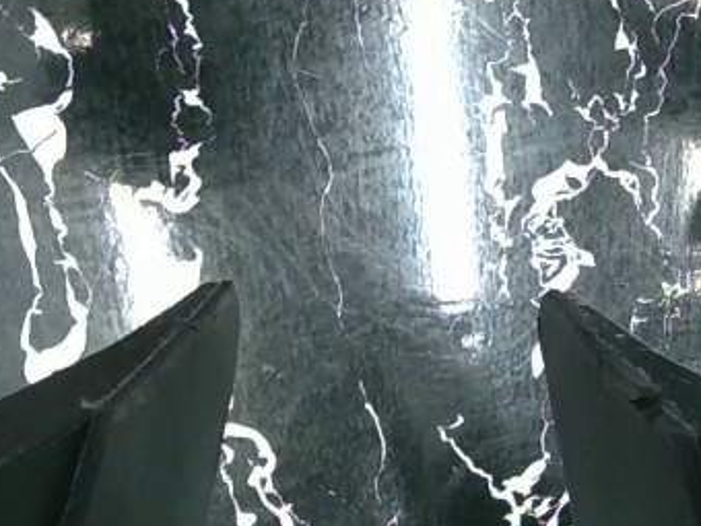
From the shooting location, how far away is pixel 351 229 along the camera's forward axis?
0.904 feet

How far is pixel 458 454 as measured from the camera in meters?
0.315

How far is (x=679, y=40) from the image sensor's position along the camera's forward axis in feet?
0.905

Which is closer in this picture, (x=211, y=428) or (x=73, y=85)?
(x=211, y=428)

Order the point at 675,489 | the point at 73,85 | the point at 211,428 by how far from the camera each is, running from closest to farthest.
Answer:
the point at 675,489 < the point at 211,428 < the point at 73,85

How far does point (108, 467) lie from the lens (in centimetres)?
8.9

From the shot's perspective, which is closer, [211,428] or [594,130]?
[211,428]

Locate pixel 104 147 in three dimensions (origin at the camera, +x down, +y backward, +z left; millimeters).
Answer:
(-36, -250, 76)

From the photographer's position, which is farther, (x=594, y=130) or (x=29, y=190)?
(x=594, y=130)

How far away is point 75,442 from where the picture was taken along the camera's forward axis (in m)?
0.082

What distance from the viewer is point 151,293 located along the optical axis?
0.882ft

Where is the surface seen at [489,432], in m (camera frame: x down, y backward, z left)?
(0.065, -0.315, -0.054)

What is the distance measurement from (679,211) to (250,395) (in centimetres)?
17.4

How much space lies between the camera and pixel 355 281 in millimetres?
282

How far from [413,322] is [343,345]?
26 millimetres

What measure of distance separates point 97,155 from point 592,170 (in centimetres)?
16.9

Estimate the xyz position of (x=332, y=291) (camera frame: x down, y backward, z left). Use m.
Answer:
(0.010, -0.282, 0.006)

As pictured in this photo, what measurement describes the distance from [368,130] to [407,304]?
65 mm

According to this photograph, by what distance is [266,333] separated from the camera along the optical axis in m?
0.282

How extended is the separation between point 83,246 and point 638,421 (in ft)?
0.669

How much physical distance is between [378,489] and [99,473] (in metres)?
0.239

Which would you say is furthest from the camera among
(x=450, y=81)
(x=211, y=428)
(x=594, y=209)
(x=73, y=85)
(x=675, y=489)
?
(x=594, y=209)

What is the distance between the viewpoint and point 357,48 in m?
0.255
